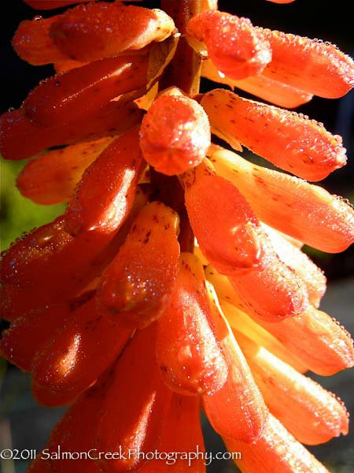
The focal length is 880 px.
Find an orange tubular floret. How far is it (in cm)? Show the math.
Pixel: (237, 390)
Opposite edges: (210, 286), (243, 441)
Size in pixels = sqrt((243 - 210)^2 + (441 - 286)^2) = 158 px
Actual size: about 2.7 cm
Depth = focal length * actual size / size in pixels = 880 * 2.7 / 158 = 15.0 cm
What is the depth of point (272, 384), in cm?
16.7
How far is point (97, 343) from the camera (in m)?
0.157
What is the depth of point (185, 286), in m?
0.153
